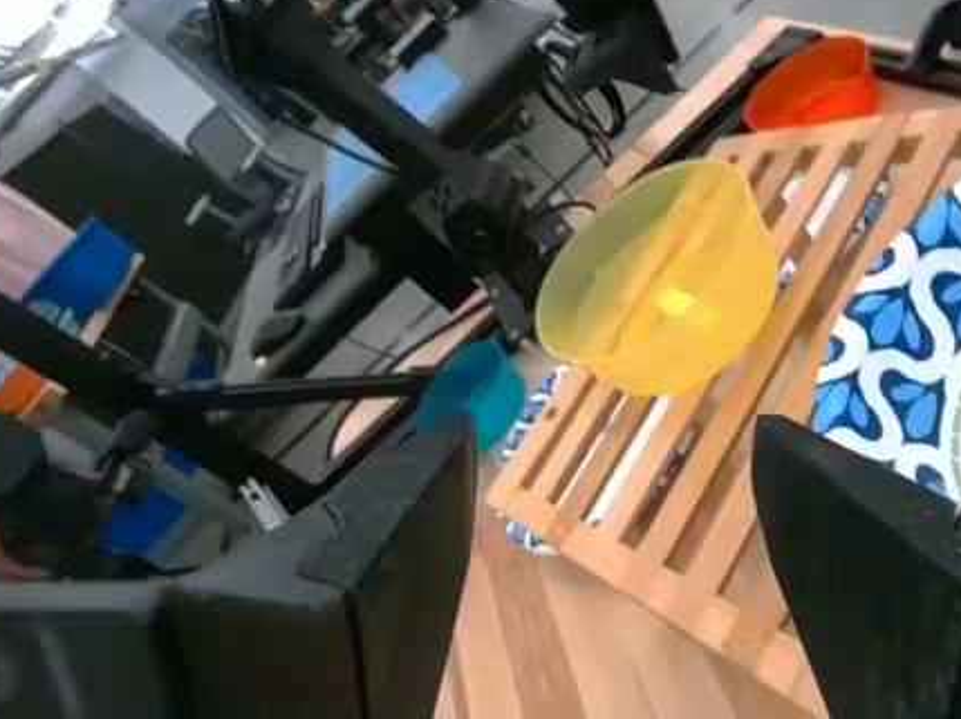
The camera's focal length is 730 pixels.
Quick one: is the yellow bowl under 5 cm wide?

no

